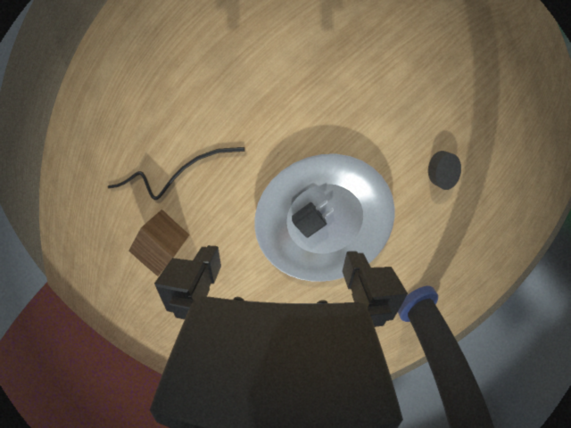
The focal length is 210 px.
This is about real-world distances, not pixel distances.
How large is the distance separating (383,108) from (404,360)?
720 mm

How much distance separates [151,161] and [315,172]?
0.20m

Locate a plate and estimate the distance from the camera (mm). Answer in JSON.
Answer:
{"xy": [345, 226], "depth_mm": 255}

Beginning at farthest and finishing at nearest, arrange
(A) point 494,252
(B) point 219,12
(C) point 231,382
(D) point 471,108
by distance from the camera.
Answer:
1. (A) point 494,252
2. (D) point 471,108
3. (B) point 219,12
4. (C) point 231,382

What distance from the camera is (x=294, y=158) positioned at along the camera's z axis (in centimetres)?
22.3

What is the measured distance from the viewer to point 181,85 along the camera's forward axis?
0.18 meters

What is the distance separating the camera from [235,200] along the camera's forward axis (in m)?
0.24

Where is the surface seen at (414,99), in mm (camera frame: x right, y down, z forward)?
(154, -137, 187)

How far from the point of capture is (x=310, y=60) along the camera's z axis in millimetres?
175

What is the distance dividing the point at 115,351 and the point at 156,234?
78.0 cm

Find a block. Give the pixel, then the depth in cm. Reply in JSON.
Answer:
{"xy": [158, 242], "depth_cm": 21.2}

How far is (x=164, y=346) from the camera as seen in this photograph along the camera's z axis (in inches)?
16.93

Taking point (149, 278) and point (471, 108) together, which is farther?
point (149, 278)

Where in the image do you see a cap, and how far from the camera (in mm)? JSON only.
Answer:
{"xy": [444, 169], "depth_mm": 204}

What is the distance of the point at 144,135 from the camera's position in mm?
206

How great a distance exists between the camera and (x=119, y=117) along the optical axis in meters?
0.19

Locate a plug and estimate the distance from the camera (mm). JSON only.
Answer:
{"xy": [310, 218], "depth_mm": 228}

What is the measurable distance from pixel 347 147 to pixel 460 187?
0.653ft

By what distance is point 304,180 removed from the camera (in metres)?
0.22

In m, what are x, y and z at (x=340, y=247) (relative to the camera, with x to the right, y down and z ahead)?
(0.074, 0.045, 0.268)

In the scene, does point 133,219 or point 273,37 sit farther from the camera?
point 133,219
